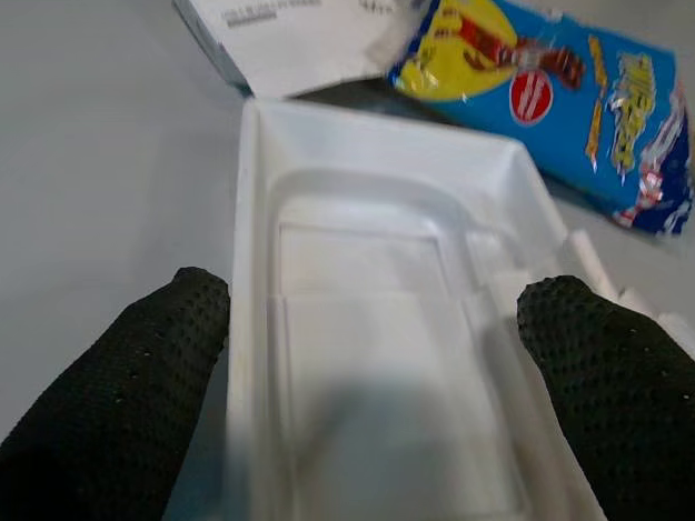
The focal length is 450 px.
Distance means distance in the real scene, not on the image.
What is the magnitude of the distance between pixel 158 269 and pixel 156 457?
74mm

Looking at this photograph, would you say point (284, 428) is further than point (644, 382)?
Yes

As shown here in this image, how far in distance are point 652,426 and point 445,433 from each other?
5.6cm

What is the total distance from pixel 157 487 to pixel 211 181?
109 mm

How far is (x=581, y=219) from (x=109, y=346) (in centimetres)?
19.1

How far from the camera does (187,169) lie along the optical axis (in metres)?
0.155

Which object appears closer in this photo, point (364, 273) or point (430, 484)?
point (430, 484)

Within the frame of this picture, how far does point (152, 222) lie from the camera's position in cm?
13.9

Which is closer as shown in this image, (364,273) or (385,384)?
(385,384)

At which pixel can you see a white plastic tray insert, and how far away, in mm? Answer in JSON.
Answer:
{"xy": [383, 337], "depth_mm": 124}

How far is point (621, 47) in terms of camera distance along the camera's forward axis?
214mm

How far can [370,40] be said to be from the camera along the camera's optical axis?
19.7 centimetres

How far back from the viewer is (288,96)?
0.170 meters

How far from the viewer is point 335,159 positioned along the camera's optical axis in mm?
140

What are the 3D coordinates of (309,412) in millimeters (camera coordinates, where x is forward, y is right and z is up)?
(105, -9, -35)

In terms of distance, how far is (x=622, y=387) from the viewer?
2.71 inches

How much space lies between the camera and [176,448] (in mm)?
71

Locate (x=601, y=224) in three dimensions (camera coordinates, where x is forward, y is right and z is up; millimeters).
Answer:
(199, 111, 16)
